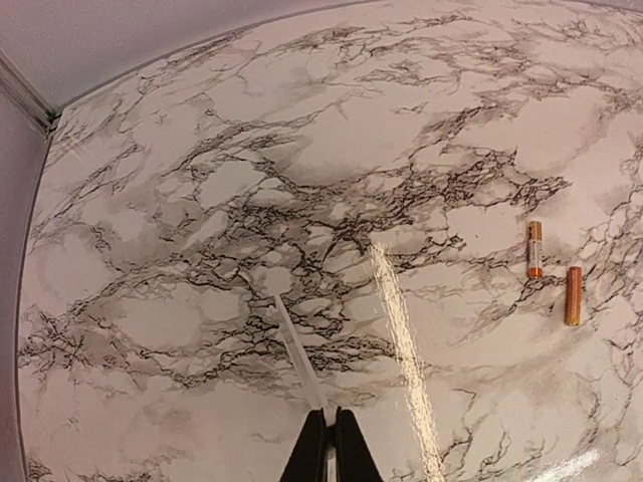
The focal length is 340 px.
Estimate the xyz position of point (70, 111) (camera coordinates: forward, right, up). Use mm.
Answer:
(362, -366, 194)

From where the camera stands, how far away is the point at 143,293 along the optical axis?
24.2 centimetres

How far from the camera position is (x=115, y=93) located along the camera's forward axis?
35.4 centimetres

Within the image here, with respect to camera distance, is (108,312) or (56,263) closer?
(108,312)

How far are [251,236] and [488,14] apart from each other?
1.334 ft

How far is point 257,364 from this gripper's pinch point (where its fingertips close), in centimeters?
13.2

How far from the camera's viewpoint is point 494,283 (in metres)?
0.215

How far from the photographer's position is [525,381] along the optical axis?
0.615 ft

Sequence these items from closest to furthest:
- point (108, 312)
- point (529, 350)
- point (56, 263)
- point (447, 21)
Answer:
1. point (529, 350)
2. point (108, 312)
3. point (56, 263)
4. point (447, 21)

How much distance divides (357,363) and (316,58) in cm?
29.7

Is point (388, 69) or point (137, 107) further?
point (137, 107)

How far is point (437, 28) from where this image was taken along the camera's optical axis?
1.070ft

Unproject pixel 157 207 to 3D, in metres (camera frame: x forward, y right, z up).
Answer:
(0.271, -0.149, 0.036)

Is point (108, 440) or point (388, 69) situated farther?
point (388, 69)

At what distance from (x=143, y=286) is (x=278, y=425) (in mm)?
151

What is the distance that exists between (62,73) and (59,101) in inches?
2.29

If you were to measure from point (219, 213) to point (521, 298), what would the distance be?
236 mm

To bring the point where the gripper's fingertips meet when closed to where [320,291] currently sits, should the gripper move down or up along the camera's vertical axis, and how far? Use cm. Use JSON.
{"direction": "up", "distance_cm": 2.4}

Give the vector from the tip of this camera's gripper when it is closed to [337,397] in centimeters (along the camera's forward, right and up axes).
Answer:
(10.7, 0.5, -4.1)

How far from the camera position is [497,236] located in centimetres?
22.7

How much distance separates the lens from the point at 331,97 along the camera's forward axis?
0.295 m

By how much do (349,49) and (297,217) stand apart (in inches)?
8.18

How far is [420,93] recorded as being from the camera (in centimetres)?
28.6

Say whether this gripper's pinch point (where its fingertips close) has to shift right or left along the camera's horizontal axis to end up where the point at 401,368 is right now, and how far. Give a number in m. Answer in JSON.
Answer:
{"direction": "right", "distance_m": 0.046}

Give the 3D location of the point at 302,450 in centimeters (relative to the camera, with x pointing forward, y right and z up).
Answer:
(7.0, -0.6, -4.7)

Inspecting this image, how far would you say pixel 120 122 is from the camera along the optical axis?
328 millimetres

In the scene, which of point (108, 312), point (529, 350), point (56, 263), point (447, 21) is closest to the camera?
point (529, 350)
